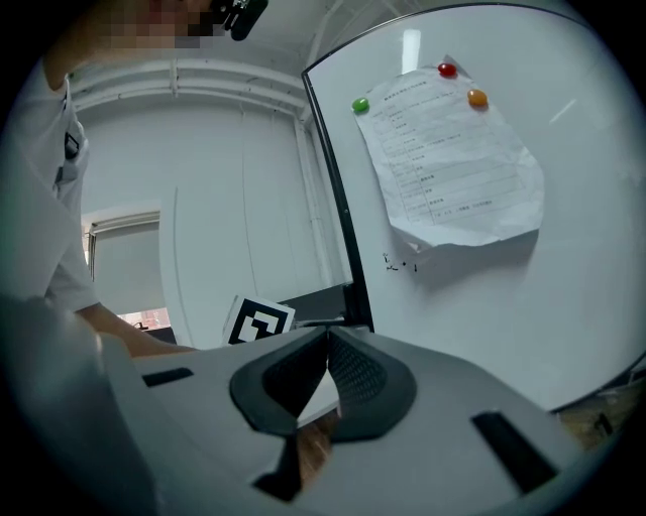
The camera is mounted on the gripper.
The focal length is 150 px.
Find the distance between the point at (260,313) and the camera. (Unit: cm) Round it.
The camera is 15 cm from the point at (260,313).

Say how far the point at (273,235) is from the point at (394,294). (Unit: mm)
Approximately 973 mm.

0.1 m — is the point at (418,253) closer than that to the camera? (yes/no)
no

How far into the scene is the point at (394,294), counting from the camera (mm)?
Somewhere near 205 mm.

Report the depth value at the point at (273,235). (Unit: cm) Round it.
I'd estimate 104 cm.

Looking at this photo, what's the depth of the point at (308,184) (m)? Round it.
Depth: 1.22 m.

